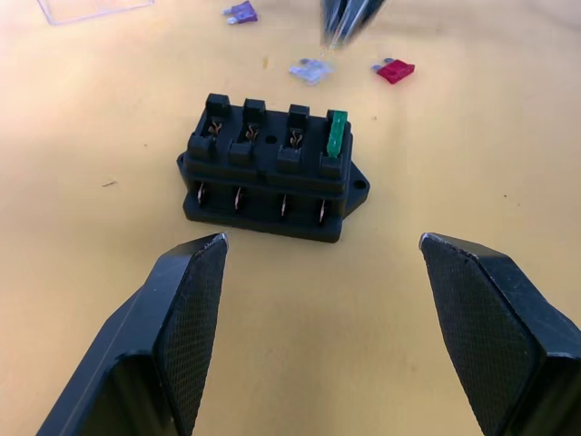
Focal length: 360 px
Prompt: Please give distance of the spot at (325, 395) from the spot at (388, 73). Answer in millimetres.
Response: 176 millimetres

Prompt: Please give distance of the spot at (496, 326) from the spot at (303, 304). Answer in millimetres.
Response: 79 millimetres

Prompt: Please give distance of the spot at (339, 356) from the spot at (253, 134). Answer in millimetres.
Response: 89 millimetres

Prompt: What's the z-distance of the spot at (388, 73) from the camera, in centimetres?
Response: 20.9 centimetres

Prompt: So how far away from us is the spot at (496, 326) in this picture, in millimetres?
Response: 64 millimetres

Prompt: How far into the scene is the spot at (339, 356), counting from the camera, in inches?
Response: 4.8 inches

